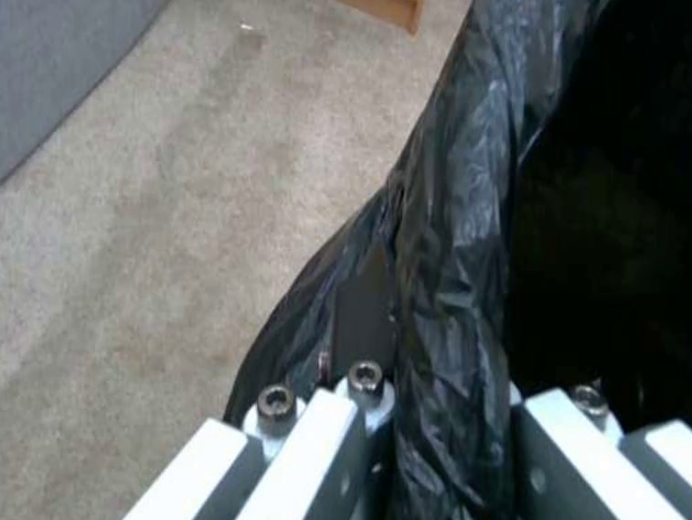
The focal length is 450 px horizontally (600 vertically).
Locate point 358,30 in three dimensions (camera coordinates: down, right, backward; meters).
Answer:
(-0.352, 0.028, -0.924)

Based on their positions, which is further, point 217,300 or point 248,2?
point 248,2

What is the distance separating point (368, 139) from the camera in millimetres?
741

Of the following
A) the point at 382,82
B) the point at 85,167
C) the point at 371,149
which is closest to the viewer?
the point at 85,167

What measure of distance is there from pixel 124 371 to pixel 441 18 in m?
0.90

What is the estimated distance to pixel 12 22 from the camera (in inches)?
19.46

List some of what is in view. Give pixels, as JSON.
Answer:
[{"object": "black bag", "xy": [460, 243]}]

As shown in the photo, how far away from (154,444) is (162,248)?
7.34 inches

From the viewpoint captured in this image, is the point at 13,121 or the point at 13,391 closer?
the point at 13,391

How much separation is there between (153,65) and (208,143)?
160 millimetres

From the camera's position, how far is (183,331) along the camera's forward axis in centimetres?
48.7

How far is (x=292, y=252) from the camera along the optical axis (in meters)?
0.58

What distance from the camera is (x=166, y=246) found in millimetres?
542

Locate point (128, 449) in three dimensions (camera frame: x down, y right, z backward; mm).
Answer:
(131, -201, -415)

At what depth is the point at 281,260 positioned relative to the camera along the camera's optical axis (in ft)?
1.86

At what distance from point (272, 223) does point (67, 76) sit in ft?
0.99

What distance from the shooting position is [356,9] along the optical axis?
96.9 cm

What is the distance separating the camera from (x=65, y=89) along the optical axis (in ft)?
1.94
